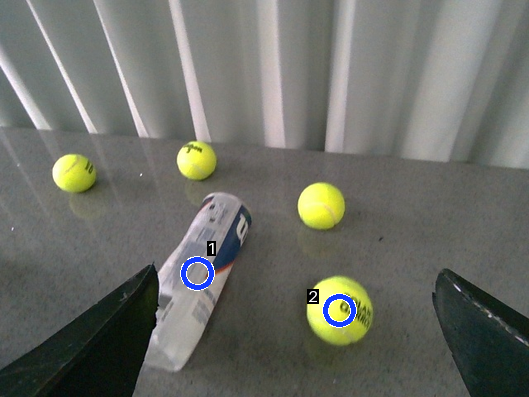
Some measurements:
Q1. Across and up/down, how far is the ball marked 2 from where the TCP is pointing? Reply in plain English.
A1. Move the gripper 6.1 cm to the right and 17.2 cm down.

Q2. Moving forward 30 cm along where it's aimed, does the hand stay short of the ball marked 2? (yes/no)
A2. no

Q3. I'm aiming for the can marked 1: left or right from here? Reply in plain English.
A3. My answer: left.

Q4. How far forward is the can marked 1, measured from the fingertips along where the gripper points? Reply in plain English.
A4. Something like 19.3 cm.

